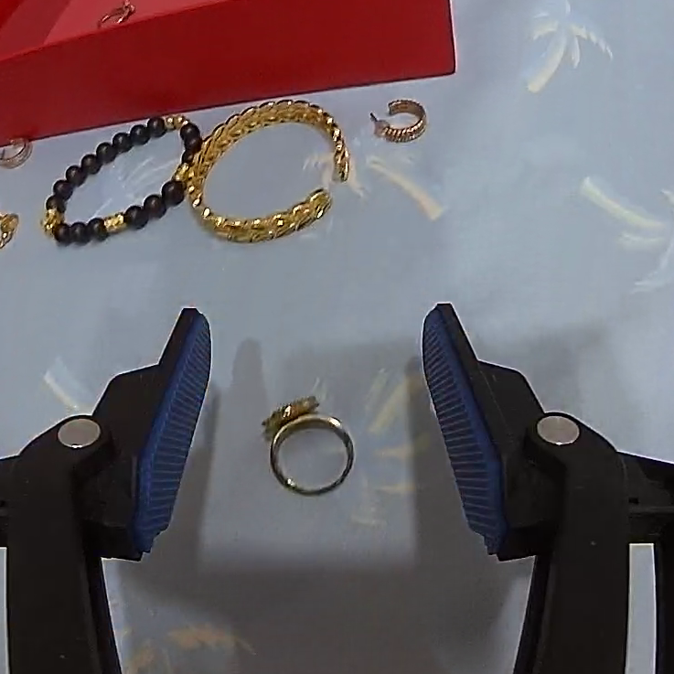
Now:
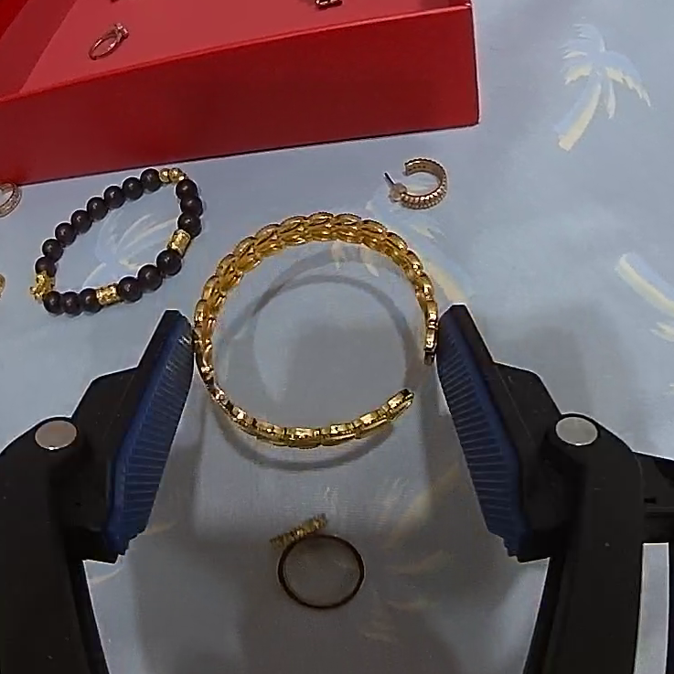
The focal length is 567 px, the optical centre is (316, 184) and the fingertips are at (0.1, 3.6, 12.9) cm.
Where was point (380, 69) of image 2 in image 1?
[365, 20]
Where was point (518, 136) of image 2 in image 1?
[490, 83]
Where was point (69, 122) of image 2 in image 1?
[81, 78]
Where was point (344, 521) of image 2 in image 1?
[332, 406]
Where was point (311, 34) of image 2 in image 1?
out of view
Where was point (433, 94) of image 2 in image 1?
[414, 47]
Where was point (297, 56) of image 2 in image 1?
[291, 6]
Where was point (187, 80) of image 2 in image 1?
[191, 35]
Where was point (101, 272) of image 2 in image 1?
[109, 205]
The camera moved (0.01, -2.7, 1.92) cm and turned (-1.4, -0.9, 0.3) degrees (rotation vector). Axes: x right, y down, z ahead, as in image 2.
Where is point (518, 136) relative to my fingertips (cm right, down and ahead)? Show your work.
Same point in image 1: (490, 83)
Lens distortion: small
Without the rotation = (490, 83) rotated by (1.4, 0.9, -0.3) degrees = (500, 67)
Parallax in y = 67 - 136 = -69 px
Pixels from centre = 67 - 184 = -117 px
Depth = (focal length · move down - pixels from centre · move ahead) / parallax = (567 · (-2.7) - (-117) · 1.92) / (-69) = (-1530.9 - (-224.64)) / (-69) = -1306.26 / (-69) = 18.9 cm
Right of the camera ≈ 7.0 cm
Down from the camera ≈ -1.7 cm
From the fingertips = (right, down, depth) - fingertips = (7.0, -1.7, 18.9) - (0.1, 3.6, 12.9) = (6.9, -5.3, 6.0) cm
Is that point where the fingertips would close? no
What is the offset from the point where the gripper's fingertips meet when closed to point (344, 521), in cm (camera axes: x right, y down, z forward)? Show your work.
Same point in image 1: (332, 406)
Lens distortion: too large to triangulate
Estimated depth ≈ 11.8 cm
Right of the camera ≈ 0.7 cm
Down from the camera ≈ 8.0 cm
From the fingertips = (right, down, depth) - fingertips = (0.7, 8.0, 11.8) - (0.1, 3.6, 12.9) = (0.6, 4.4, -1.1) cm
Is that point where the fingertips would close? no
